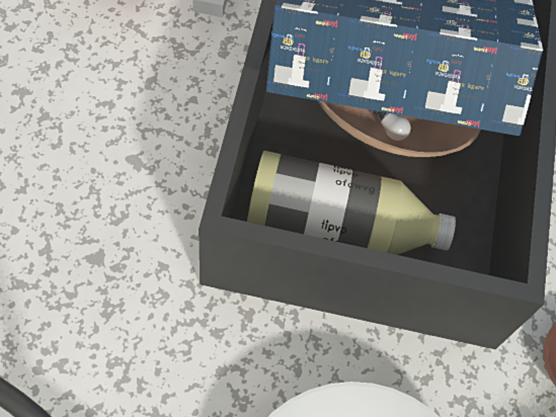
Q1. Give me the depth of the bulb located at (394, 124).
[A] 77.1 cm
[B] 42.0 cm
A1. [A]

Q2. Along the viewing direction, how far away is the bottle located at (343, 206)?
[A] 38.5 cm
[B] 71.3 cm
A2. [B]

Q3. Between the surface at (300, 114) and the surface at (384, 229), what's closest to the camera?
[A] the surface at (384, 229)
[B] the surface at (300, 114)
A3. [A]

Q4. From the viewpoint of this shot, is the surface at (284, 128) under 37 cm away?
[A] Yes
[B] No
A4. [B]

Q5. Say the depth of the surface at (194, 17).
[A] 15.4 cm
[B] 27.4 cm
[C] 48.7 cm
[D] 86.7 cm
A5. [D]

Q6. I want to know how far the bottle located at (343, 206) is from the surface at (384, 229).
[A] 0.9 cm
[B] 1.9 cm
[C] 3.8 cm
A6. [C]

